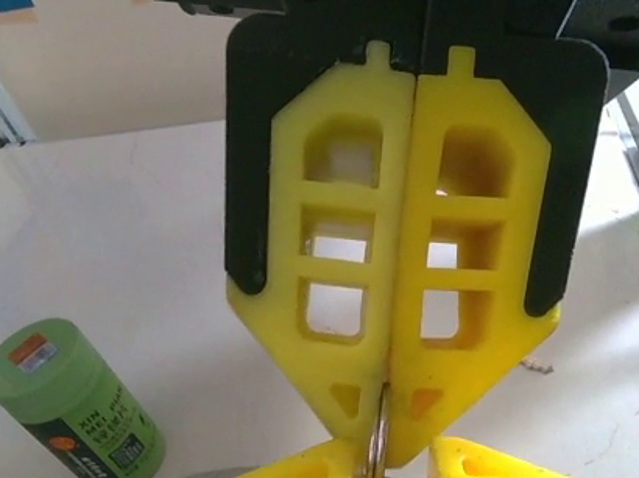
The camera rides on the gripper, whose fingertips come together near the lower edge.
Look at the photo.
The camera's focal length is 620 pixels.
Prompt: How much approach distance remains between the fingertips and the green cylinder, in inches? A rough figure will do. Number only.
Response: 7

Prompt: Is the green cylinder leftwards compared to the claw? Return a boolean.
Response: True

